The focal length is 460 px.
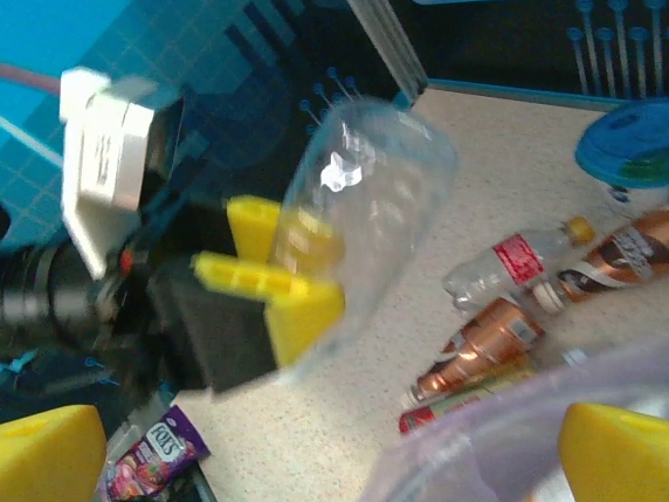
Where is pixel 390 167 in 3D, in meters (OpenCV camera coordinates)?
(0.019, -0.029, 0.161)

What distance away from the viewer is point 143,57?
601 millimetres

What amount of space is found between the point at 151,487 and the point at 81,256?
51.6cm

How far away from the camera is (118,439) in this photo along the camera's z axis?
766mm

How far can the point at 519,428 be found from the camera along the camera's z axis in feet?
0.60

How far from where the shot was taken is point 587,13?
1.746ft

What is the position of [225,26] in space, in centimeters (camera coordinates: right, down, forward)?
(-15.5, -31.8, 64.6)

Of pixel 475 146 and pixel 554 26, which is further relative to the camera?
pixel 475 146

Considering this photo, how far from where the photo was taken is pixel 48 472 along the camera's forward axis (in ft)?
0.24

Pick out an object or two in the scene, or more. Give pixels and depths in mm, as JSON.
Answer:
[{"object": "purple candy packet", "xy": [158, 453], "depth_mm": 632}, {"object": "bottle", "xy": [374, 196], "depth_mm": 167}]

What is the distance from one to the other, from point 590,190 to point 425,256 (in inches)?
8.24

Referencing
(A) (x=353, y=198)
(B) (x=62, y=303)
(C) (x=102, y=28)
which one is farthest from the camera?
(C) (x=102, y=28)

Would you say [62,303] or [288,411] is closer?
[62,303]

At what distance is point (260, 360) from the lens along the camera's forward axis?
18.5cm

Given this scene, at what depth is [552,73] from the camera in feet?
2.09

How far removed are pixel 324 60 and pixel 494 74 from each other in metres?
0.27

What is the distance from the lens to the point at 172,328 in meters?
0.18

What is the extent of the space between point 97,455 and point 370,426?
47.5 cm
